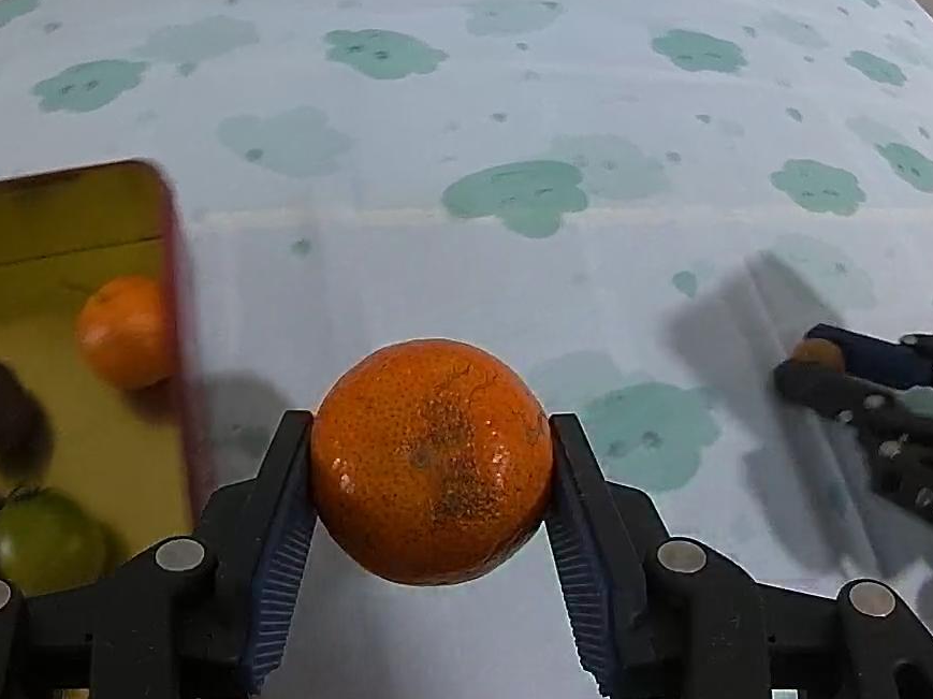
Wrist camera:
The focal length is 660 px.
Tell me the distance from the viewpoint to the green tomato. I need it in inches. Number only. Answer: 6.1
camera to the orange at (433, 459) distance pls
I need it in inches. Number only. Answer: 3.7
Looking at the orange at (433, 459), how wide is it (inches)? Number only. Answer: 1.5
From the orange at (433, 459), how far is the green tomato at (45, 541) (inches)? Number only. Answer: 5.4
